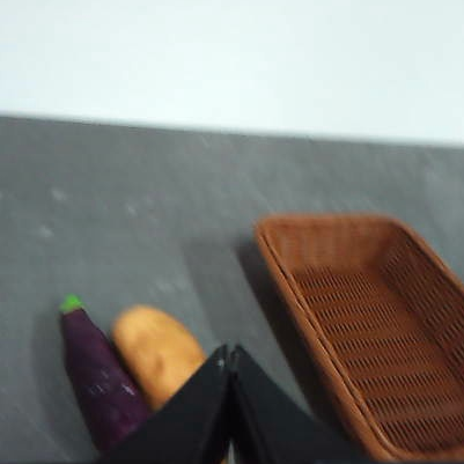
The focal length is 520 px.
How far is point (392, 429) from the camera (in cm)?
43.8
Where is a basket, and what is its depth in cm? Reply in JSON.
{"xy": [427, 382], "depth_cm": 49.0}
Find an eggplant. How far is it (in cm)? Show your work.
Location: (113, 409)
Edge pixels: (71, 381), (117, 358)
Size in pixels = √((117 − 71)² + (381 − 358)²) = 51 px
True size ≈ 3.8 cm
Distance from the camera = focal length × true size / size in pixels = 520 × 3.8 / 51 = 38.7 cm
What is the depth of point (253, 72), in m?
0.791
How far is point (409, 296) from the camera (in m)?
0.570
